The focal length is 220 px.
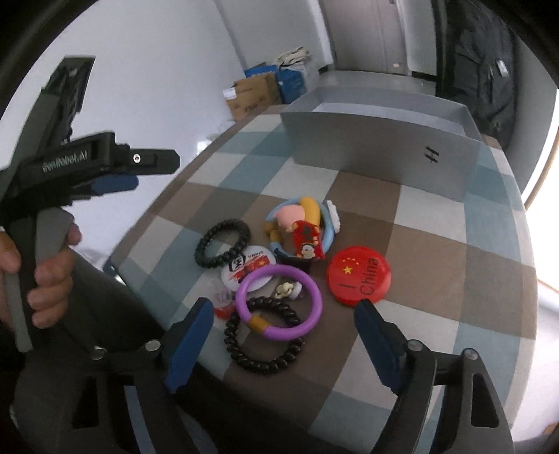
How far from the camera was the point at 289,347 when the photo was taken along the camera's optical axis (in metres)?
0.114

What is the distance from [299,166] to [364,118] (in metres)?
0.093

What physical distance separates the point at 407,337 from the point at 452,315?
0.115ft

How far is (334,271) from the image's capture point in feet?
0.443

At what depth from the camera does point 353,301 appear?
122mm

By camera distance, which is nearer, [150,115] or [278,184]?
[278,184]

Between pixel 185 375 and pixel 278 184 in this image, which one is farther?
pixel 278 184

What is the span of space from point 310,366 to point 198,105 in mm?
1228

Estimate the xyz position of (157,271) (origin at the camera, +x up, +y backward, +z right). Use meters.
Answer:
(-0.028, -0.182, -0.124)

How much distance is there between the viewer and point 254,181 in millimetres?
222

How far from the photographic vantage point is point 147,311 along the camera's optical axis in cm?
16.0

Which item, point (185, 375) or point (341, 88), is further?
point (341, 88)

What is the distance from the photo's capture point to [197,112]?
926 mm

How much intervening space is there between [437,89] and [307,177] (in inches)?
38.99

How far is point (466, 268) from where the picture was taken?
11.3cm

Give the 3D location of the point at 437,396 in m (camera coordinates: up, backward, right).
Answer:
(-0.088, -0.075, 0.086)

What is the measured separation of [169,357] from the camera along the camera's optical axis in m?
0.058

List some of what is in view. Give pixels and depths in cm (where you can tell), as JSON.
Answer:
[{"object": "purple bangle", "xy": [278, 302]}, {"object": "white badge", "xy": [249, 266], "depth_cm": 15.4}, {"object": "open grey box", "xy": [380, 139], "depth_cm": 14.8}, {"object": "black coil bracelet", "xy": [265, 341]}]
